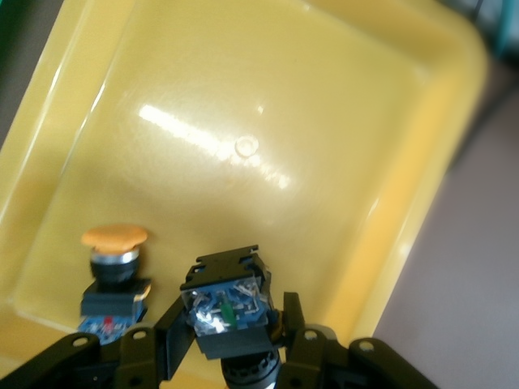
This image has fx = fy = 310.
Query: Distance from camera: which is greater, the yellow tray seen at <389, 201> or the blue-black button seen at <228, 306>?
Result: yellow tray
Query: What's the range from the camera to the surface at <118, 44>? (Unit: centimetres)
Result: 21.2
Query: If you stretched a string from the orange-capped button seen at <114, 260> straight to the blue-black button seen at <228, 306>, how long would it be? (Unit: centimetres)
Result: 10.2
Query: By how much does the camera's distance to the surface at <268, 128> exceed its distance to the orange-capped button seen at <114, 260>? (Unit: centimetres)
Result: 3.3
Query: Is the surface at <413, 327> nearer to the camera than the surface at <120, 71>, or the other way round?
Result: surface at <120, 71>
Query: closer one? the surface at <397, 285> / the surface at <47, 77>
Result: surface at <47, 77>
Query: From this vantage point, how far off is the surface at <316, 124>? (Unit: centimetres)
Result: 23.2
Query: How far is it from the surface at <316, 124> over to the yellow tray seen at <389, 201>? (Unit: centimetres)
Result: 7.9
